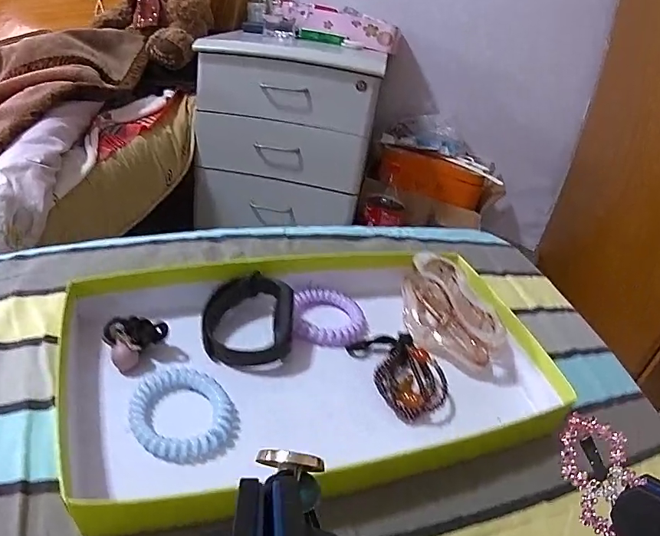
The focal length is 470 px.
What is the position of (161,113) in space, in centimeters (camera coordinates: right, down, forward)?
(-35.5, -35.5, 96.2)

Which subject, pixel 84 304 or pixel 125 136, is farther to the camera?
pixel 125 136

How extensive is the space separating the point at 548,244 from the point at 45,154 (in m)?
1.389

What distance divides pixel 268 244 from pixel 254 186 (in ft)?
2.412

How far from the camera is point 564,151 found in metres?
1.353

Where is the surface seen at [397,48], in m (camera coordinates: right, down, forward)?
(0.212, -0.654, 1.282)

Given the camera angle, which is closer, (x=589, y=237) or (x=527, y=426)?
(x=527, y=426)

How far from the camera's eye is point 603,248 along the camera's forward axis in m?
1.027

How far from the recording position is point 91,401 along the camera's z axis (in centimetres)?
21.5

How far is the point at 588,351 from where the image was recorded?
35.1 centimetres

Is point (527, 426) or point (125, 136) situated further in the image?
point (125, 136)

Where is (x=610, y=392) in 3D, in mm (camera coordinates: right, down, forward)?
(223, 83, 314)

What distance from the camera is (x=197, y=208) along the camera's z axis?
112.6 centimetres

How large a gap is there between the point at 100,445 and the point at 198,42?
0.931m

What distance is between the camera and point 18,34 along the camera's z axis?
1296mm

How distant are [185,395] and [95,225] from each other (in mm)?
644

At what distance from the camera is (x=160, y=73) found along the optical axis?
1.014 meters

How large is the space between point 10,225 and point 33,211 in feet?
0.162

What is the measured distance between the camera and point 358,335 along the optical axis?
0.964ft

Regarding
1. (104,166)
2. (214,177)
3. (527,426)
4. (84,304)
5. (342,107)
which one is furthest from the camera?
(214,177)

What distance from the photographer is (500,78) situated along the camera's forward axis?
128.7cm

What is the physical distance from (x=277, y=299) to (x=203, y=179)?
870mm

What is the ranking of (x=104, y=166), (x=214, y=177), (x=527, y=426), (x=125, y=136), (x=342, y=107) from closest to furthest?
(x=527, y=426) → (x=104, y=166) → (x=125, y=136) → (x=342, y=107) → (x=214, y=177)
